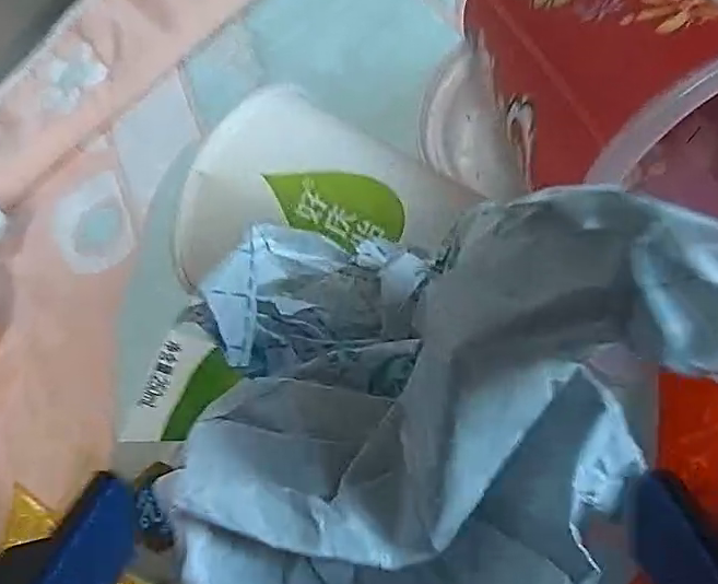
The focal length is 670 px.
Tell me whether the spot at [16, 428] is closer to the camera than the crumpled grey-blue paper wad located at [433, 427]. True or false? false
How far away does the spot at [58, 334] sit from the point where this was shot? 24.4 centimeters
How far off is the spot at [159, 172] from whoever took this picture? 26.9 centimeters
Would you say the spot at [525, 270] sits under 5 centimeters away from the camera? True or false? false
What is the depth value of the spot at [275, 151]? 15.6 centimeters
How much farther from the viewer is the spot at [366, 180] than the spot at [650, 118]? 5.9 centimeters
